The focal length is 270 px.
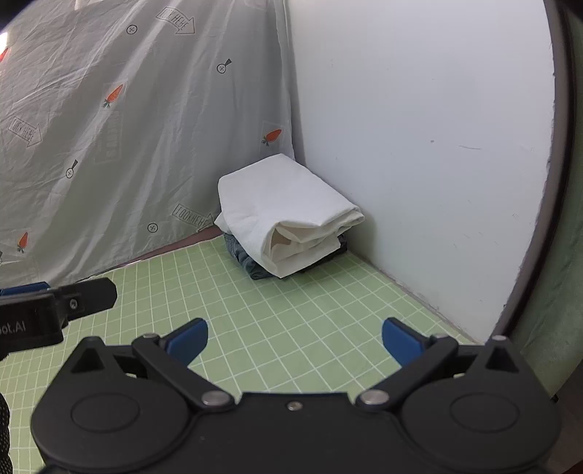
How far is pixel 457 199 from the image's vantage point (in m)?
0.382

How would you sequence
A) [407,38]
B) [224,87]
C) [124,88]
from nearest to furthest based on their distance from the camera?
[407,38] → [124,88] → [224,87]

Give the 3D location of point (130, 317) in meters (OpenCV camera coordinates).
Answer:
(-0.353, 0.134, 0.474)

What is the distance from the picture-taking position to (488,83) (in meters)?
0.258

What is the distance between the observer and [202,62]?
547 millimetres

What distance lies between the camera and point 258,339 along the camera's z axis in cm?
42.9

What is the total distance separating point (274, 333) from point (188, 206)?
0.438 metres

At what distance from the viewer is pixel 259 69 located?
633 mm

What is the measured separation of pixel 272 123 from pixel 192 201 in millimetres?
319

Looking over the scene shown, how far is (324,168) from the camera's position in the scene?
2.253 feet

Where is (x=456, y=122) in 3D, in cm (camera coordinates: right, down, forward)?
(24.4, -20.5, 33.5)

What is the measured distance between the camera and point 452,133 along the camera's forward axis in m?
0.349

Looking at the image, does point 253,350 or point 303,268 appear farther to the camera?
point 303,268

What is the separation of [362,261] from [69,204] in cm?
77.1

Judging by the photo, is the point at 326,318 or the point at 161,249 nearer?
the point at 326,318

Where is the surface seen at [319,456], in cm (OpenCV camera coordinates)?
(0.4, 3.9, 4.1)

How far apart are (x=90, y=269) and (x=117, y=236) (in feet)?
0.434

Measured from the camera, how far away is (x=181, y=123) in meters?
0.584

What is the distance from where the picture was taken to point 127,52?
436 mm

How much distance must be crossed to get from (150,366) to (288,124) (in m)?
0.765

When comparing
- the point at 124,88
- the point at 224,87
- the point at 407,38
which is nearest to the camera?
the point at 407,38

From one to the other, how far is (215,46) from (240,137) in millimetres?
283

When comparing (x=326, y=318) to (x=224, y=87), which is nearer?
(x=326, y=318)
